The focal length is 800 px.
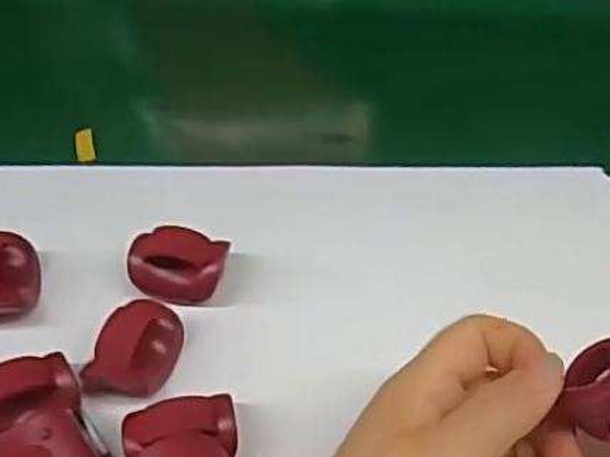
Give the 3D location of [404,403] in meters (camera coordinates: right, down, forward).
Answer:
(0.032, 0.057, 0.256)

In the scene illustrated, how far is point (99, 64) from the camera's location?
5.198 feet

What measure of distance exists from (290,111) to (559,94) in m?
0.531

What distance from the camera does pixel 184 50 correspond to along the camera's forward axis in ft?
5.204

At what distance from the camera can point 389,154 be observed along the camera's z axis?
64.94 inches

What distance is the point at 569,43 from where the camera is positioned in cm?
142.9

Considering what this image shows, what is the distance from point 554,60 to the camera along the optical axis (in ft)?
4.790

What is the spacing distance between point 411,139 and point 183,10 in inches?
18.95

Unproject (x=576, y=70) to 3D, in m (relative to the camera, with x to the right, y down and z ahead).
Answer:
(0.505, -0.297, 1.444)

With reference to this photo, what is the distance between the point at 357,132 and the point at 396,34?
21.6cm

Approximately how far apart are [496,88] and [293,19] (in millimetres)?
402

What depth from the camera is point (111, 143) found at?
5.377 feet

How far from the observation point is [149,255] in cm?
36.5

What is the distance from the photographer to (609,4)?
1363mm

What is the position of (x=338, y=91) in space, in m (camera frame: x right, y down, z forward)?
(0.075, -0.270, 1.624)

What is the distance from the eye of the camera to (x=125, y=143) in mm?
1637

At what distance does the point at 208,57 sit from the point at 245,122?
5.57 inches

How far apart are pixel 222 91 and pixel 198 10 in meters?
0.153
